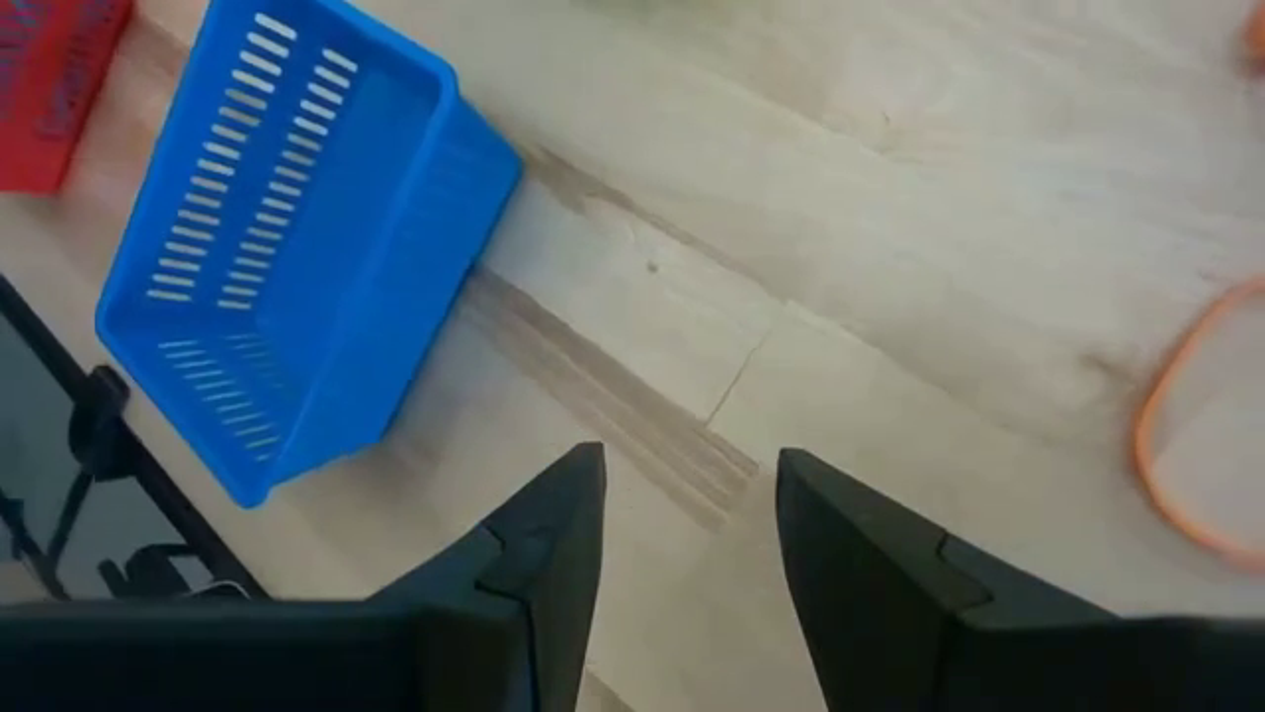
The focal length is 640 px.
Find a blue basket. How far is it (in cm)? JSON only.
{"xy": [331, 178], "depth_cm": 26.2}
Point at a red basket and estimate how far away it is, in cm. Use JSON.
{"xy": [60, 32], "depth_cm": 30.8}
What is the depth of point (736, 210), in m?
0.195
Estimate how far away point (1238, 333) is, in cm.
14.6
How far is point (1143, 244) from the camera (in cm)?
15.3
